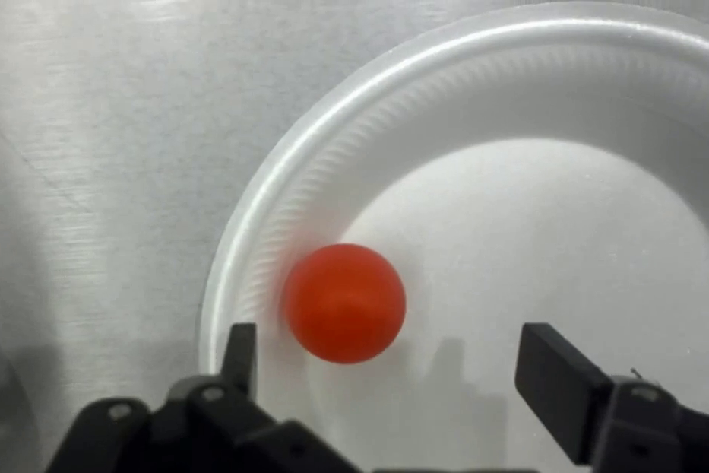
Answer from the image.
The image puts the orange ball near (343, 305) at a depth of 17.4 centimeters.
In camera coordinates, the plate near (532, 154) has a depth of 19.1 centimeters.
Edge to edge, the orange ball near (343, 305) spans 3.9 centimeters.
